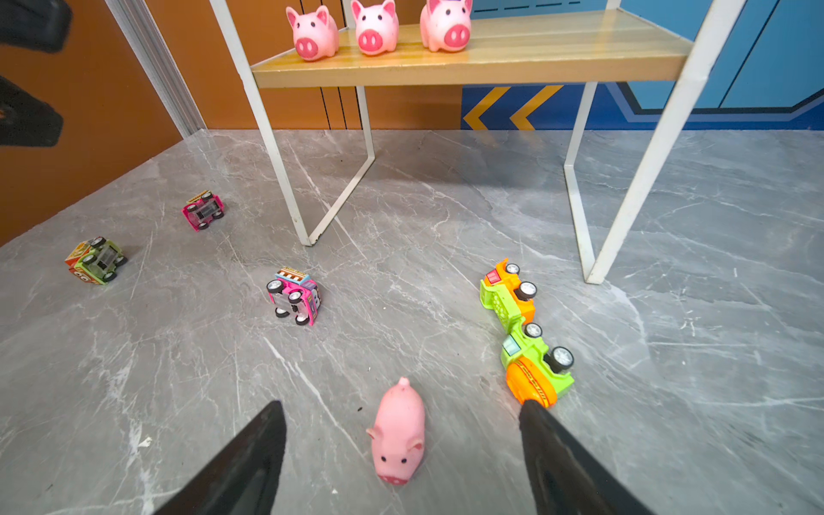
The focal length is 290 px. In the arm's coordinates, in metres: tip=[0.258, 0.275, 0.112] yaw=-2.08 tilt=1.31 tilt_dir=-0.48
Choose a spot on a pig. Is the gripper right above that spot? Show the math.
Pig: at (396, 435)
Where the gripper would land: (420, 490)
Offset right in the image ≈ -0.011 m
Offset up in the image ≈ 0.019 m
Image right, in the arm's axes = (cos(yaw), sin(yaw)) = (cos(-2.08), sin(-2.08)) = (-0.487, -0.873)
Image up, in the arm's axes = (-sin(yaw), cos(yaw)) = (0.873, -0.487)
Move = offset right · image right + offset up · image up = -0.011 · (-0.487, -0.873) + 0.019 · (0.873, -0.487) = (0.022, 0.000) m
Target = tip + move = (0.258, 0.275) + (0.022, 0.000) = (0.280, 0.275) m
Length of the move = √(0.022² + 0.000²) = 0.022 m
Lined up (within 0.02 m)? 0.022 ≥ 0.02, so no
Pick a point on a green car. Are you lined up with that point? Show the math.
Green car: at (104, 256)
Where the gripper would land: (420, 490)
Offset right in the image ≈ -0.329 m
Offset up in the image ≈ 0.194 m
Image right, in the arm's axes = (cos(yaw), sin(yaw)) = (cos(-2.08), sin(-2.08)) = (-0.487, -0.873)
Image up, in the arm's axes = (-sin(yaw), cos(yaw)) = (0.873, -0.487)
Move = offset right · image right + offset up · image up = -0.329 · (-0.487, -0.873) + 0.194 · (0.873, -0.487) = (0.330, 0.193) m
Target = tip + move = (0.258, 0.275) + (0.330, 0.193) = (0.588, 0.468) m
Length of the move = √(0.330² + 0.193²) = 0.382 m
Lined up (within 0.02 m)? 0.382 ≥ 0.02, so no
